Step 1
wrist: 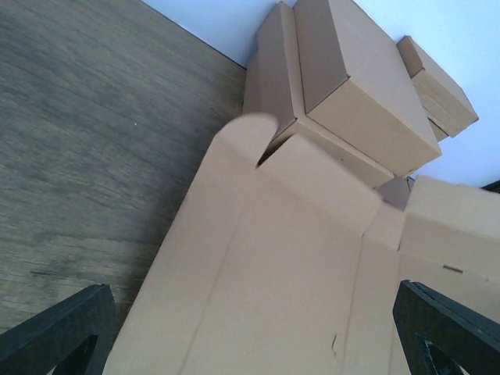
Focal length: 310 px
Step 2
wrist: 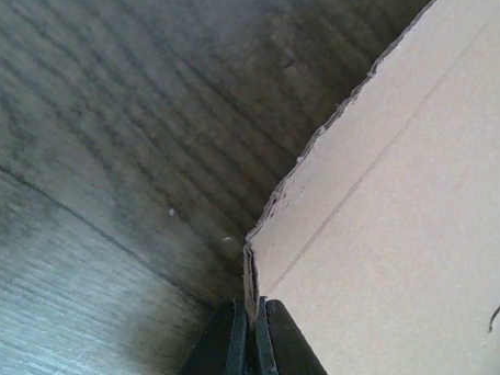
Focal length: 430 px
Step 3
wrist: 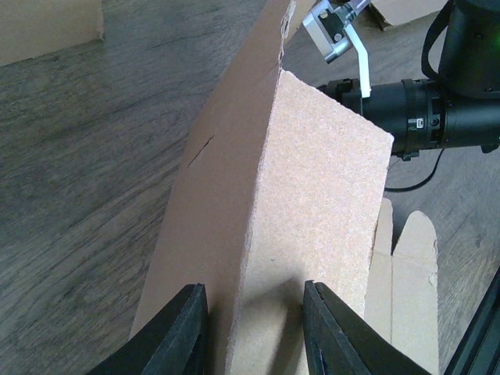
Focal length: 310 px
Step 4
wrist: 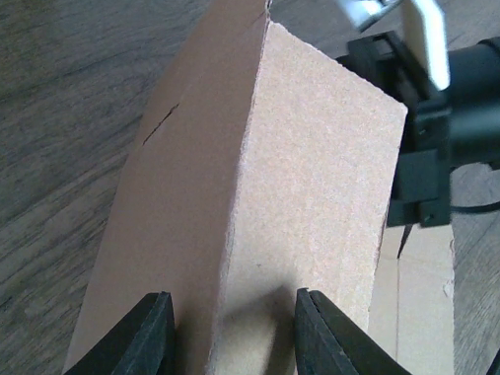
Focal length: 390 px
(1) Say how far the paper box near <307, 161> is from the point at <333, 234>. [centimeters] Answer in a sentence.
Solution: The distance is about 2.1cm.
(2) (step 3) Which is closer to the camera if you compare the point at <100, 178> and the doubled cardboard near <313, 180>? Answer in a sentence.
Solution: The doubled cardboard near <313, 180> is closer to the camera.
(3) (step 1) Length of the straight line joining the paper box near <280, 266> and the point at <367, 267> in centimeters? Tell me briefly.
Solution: Best guess: 13.1cm.
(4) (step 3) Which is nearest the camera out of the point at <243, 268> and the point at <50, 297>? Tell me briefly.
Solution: Closer: the point at <243, 268>
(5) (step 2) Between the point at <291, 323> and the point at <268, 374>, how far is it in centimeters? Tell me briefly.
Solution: Estimated: 1.6cm.
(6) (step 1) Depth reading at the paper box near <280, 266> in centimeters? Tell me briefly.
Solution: Roughly 30.9cm from the viewpoint.
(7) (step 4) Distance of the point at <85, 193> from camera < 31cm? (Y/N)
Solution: Y
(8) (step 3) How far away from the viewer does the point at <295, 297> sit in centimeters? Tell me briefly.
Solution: Roughly 9.1cm from the viewpoint.
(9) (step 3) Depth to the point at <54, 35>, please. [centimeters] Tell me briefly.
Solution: Estimated at 23.9cm.
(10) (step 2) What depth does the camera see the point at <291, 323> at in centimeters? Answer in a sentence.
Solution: It's roughly 8.1cm from the lens.
